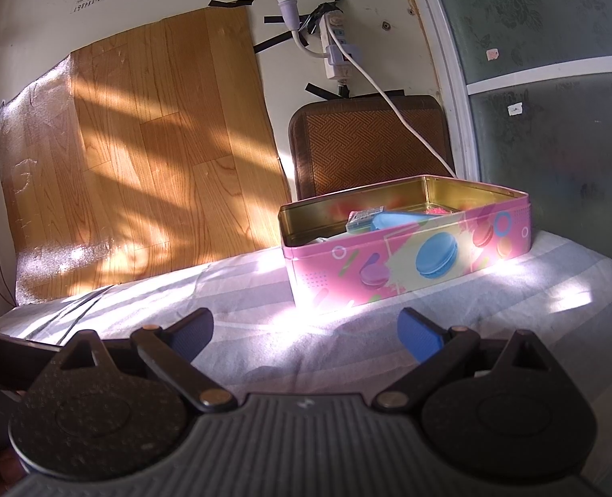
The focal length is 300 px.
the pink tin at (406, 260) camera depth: 0.279 m
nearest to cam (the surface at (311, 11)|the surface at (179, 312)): the surface at (179, 312)
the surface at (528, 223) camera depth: 0.287 m
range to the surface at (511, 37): 0.334 m
